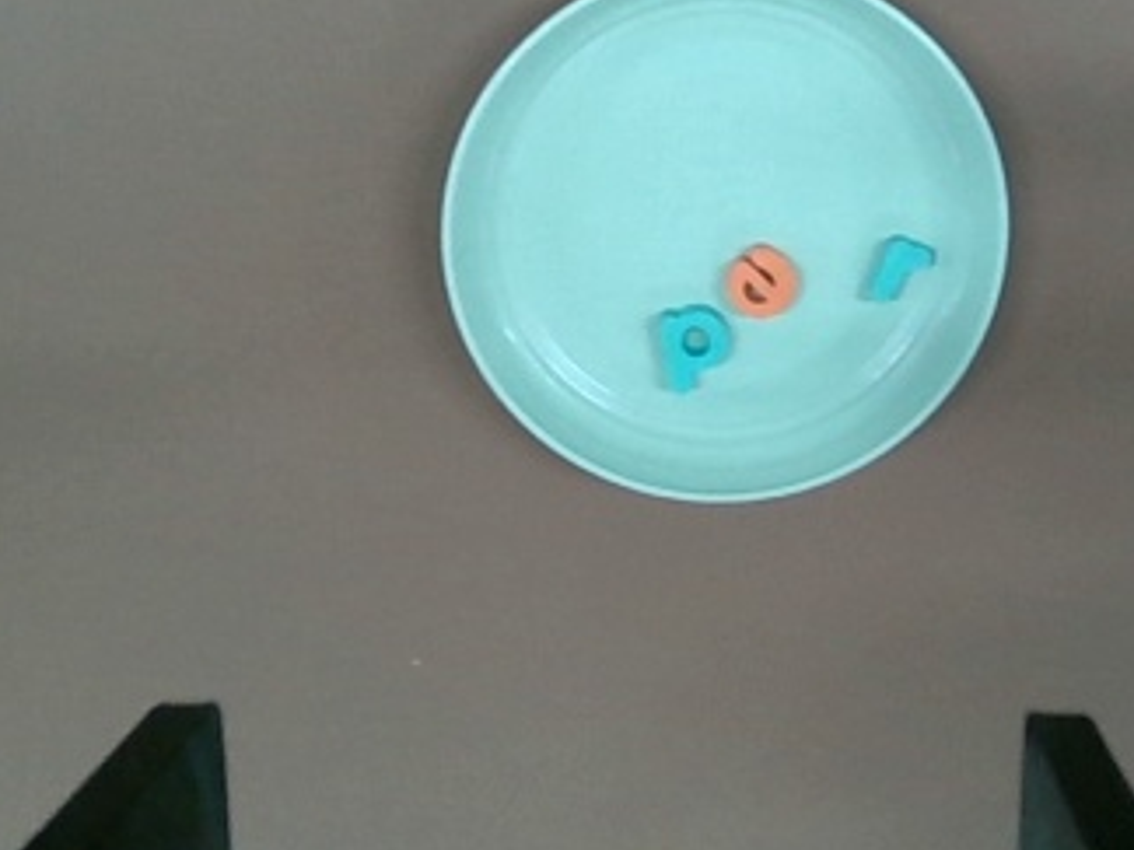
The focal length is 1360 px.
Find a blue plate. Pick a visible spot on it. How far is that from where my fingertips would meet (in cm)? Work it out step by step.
Where the fingertips would meet: at (637, 743), depth ≈ 16.4 cm
Blue plate: at (705, 113), depth ≈ 48.2 cm
Ahead = object depth − fingertip depth = 48.2 − 16.4 = 31.8 cm
Right of the fingertips ≈ 0.3 cm
Down from the fingertips ≈ -10.8 cm
Total distance = √(ahead² + right² + down²) = √(31.8² + 0.3² + (-10.8)²) = 33.6 cm
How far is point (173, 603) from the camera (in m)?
0.528
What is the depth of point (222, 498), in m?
0.517
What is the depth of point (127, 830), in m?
0.124
